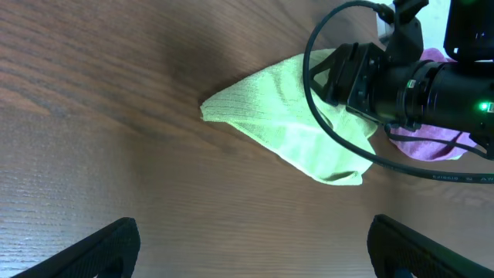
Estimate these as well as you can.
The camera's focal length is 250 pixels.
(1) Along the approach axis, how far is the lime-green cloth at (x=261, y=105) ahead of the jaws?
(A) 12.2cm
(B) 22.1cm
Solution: B
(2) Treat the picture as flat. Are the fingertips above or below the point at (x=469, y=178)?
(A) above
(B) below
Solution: B
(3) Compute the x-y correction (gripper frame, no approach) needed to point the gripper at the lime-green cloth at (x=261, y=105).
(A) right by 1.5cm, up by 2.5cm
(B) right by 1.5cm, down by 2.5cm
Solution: B
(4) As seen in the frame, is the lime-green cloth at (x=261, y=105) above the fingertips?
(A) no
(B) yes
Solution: B
